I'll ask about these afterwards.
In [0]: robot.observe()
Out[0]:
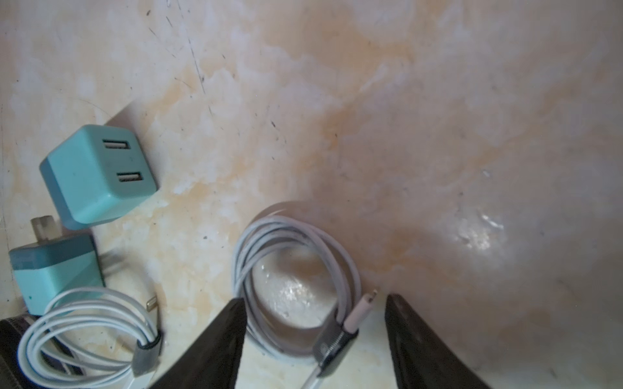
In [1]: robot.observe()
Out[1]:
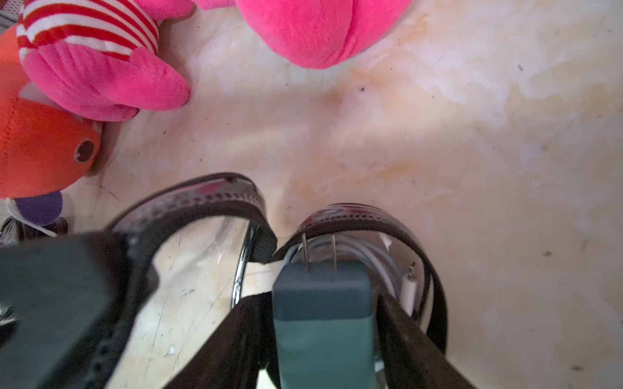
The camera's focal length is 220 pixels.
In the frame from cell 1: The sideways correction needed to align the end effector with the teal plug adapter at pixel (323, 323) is 3 mm right.
